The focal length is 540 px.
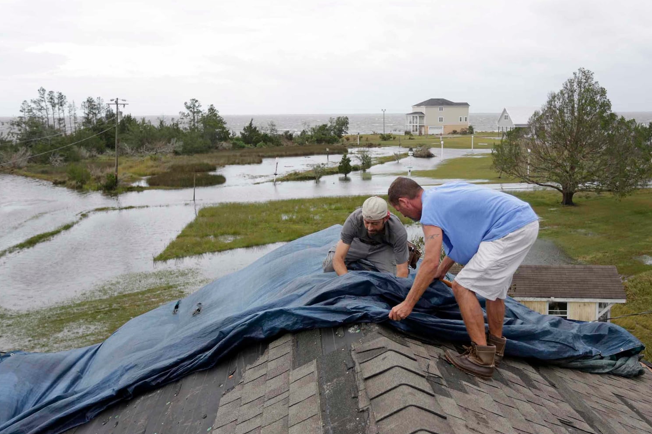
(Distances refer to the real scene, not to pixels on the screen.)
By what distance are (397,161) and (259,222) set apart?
3411cm

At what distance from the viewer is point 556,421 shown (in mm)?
3723

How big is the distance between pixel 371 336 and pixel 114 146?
75253 millimetres

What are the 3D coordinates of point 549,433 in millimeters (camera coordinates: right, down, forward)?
(1424, 1382, 3459)

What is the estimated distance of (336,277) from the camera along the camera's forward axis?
5.14m

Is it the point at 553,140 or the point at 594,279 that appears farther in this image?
the point at 553,140

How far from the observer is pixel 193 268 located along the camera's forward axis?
1952cm

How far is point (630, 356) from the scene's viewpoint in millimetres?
5407

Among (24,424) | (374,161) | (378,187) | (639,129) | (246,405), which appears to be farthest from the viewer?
(374,161)

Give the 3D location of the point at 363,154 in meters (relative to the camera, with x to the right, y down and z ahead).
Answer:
(3.76, -6.38, 54.85)

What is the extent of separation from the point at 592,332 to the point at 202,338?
395 cm

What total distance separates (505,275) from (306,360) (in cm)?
165

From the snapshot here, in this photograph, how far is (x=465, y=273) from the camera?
13.8ft

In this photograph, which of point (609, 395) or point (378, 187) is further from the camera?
point (378, 187)

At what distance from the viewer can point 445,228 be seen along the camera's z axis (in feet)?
14.1

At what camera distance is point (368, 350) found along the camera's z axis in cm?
381

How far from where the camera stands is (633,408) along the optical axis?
4578mm

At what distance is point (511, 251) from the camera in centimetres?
418

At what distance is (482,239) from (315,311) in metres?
1.45

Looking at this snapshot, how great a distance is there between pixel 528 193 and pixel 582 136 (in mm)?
6805

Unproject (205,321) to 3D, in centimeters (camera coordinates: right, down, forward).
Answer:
(-157, 136, 708)

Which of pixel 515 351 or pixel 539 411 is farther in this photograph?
pixel 515 351

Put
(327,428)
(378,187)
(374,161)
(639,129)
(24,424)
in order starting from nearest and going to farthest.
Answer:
(327,428) < (24,424) < (639,129) < (378,187) < (374,161)
